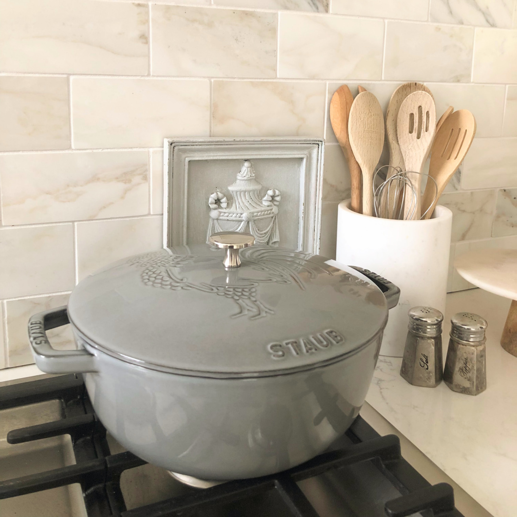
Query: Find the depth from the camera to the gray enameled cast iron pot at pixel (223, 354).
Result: About 25.1 in from the camera.
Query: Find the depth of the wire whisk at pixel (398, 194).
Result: About 39.4 in from the camera.
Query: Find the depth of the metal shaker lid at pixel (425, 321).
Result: About 33.9 in from the camera.
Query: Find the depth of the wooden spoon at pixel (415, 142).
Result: About 38.5 in from the camera.
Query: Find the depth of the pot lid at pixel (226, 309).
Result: About 26.6 in from the camera.
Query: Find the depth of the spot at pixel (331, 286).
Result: About 28.5 in from the camera.
